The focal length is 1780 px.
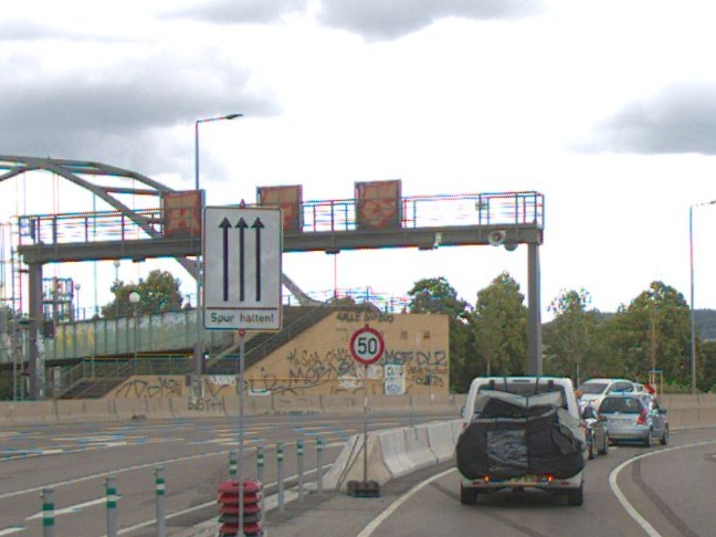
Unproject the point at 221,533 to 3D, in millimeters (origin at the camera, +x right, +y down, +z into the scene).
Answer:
(-1657, 3068, 21850)

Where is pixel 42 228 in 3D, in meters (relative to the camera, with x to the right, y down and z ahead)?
(-10.67, -1.26, 62.61)

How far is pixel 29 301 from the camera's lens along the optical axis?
205 ft

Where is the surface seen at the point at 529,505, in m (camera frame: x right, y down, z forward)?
(2.66, 3.51, 27.59)

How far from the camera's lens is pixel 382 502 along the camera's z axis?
91.4ft

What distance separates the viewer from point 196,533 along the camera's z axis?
71.8ft

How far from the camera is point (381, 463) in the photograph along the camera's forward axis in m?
33.3

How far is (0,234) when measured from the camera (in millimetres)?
63442

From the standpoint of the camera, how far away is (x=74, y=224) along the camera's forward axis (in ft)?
208

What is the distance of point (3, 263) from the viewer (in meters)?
63.4

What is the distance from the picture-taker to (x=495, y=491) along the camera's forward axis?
25.5 m

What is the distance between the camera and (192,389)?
6983 cm
